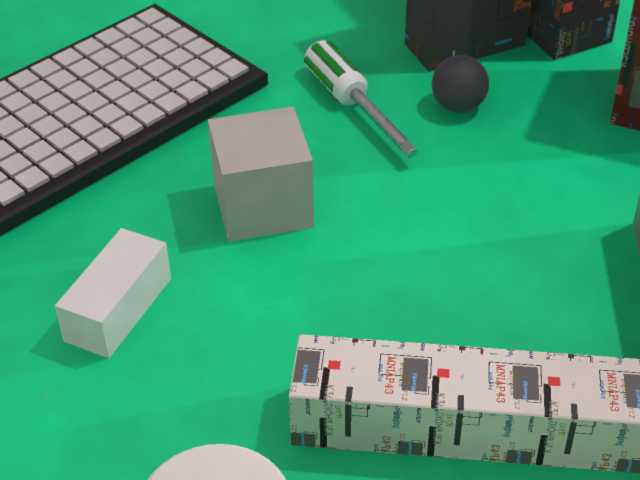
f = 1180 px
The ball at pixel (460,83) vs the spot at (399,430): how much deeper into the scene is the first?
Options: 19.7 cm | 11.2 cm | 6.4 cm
19.7 cm
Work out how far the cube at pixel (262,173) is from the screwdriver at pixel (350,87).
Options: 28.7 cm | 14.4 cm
14.4 cm
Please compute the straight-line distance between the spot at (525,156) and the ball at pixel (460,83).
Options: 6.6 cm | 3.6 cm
6.6 cm
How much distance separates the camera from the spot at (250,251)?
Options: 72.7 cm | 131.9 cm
72.7 cm
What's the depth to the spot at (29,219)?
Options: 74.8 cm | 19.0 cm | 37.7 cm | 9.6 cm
74.8 cm
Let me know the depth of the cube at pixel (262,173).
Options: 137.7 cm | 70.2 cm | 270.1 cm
70.2 cm
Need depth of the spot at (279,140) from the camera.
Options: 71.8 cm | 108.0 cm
71.8 cm
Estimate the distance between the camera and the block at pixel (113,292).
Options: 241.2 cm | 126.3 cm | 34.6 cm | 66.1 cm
66.1 cm
